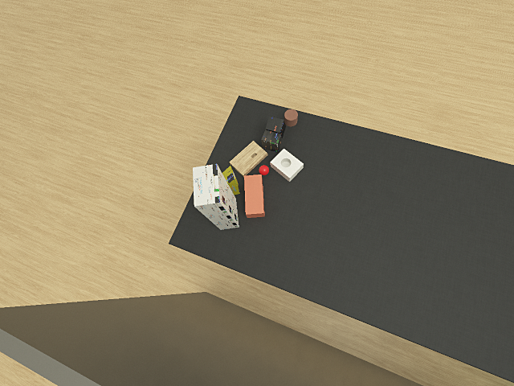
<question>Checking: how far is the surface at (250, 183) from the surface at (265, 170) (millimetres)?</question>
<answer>65 millimetres</answer>
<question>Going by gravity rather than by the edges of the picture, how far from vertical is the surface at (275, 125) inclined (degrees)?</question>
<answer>71 deg</answer>
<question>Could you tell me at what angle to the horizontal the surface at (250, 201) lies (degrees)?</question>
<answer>0 deg</answer>
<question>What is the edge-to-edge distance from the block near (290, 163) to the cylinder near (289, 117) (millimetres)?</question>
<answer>101 millimetres</answer>
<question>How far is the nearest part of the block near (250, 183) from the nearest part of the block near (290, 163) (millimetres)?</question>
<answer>50 millimetres</answer>
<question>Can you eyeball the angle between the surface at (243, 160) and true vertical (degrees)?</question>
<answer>90 deg</answer>
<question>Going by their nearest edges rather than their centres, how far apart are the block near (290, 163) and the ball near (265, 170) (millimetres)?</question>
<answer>13 millimetres</answer>
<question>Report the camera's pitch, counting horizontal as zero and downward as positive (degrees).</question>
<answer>70 deg</answer>
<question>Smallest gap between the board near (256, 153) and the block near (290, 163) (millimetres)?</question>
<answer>34 millimetres</answer>
